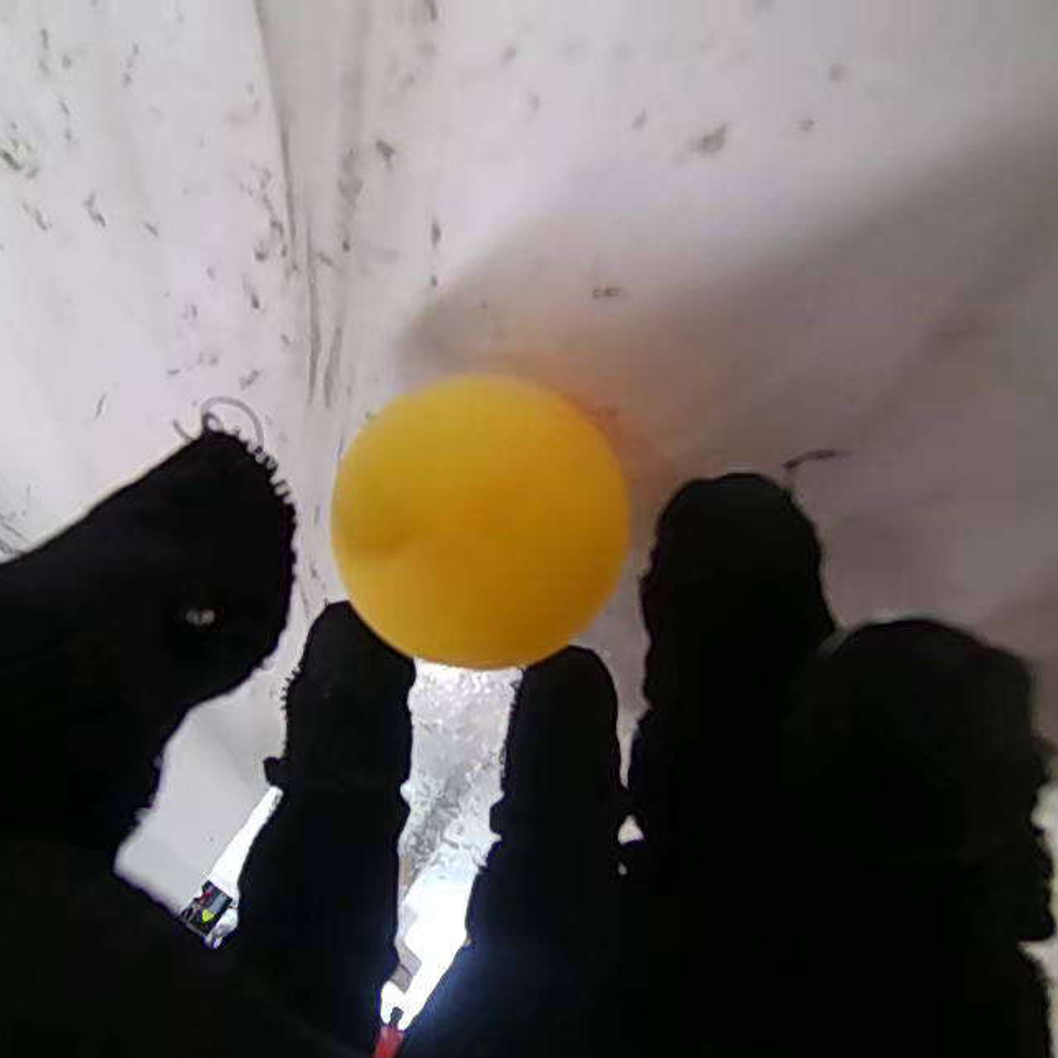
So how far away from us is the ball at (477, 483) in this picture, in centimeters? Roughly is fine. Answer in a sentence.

The camera is separated from the ball at (477, 483) by 11 centimeters.

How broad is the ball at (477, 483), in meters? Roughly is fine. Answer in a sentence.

To grasp the ball at (477, 483), the gripper must open about 0.04 meters.

